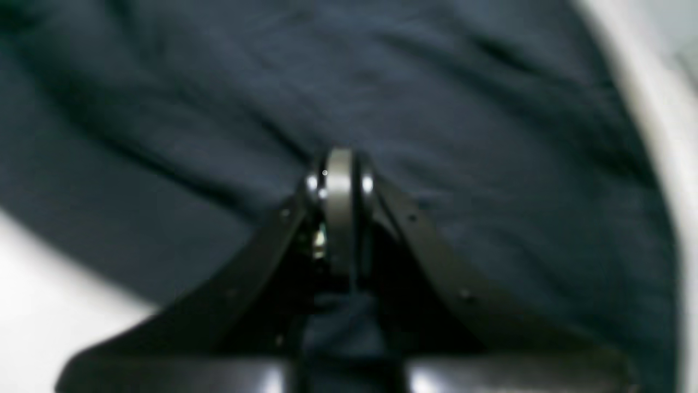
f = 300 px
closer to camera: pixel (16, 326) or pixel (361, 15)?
pixel (16, 326)
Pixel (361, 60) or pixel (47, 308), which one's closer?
pixel (47, 308)
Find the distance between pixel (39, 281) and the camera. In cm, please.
9.7
